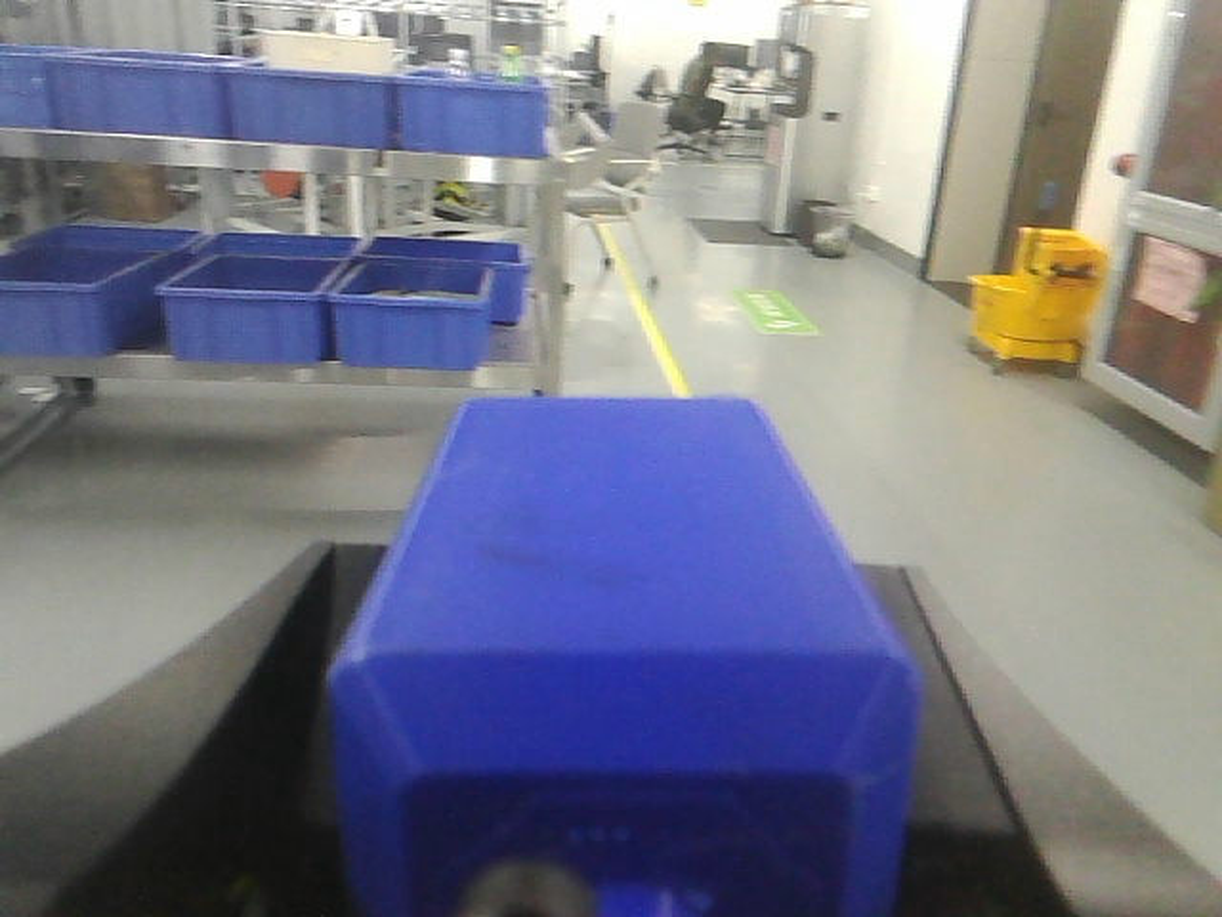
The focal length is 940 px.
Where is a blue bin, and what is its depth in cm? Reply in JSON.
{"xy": [434, 325], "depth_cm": 165.2}
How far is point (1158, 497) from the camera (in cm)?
258.1
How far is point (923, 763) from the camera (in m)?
0.078
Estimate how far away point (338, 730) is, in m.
0.072
